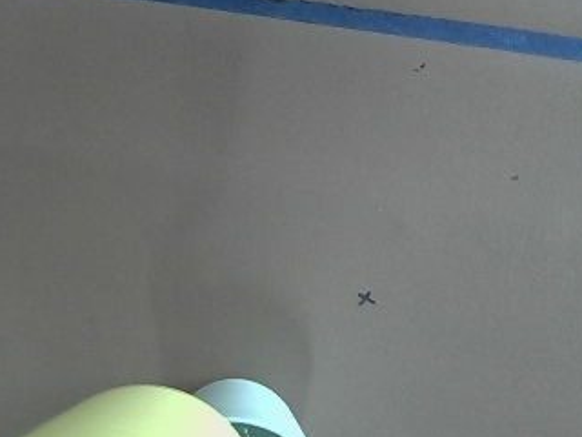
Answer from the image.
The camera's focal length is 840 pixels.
What's the camera depth reading for pixel (68, 13)? Roughly is fine.
15 inches
Tell me if pixel (510, 33) is nearer to the camera than 26 inches. True or false?
true
how far is it pixel (40, 241) to pixel (171, 354)
Roughly is fine.
3 inches
What depth would a depth sensor at the camera report for pixel (171, 354)? Roughly is fine.
15 inches
What's the z-distance of pixel (110, 345) from the camera? Roughly is fine.
15 inches
how far between pixel (110, 345) and pixel (510, 33)
Roughly is fine.
9 inches
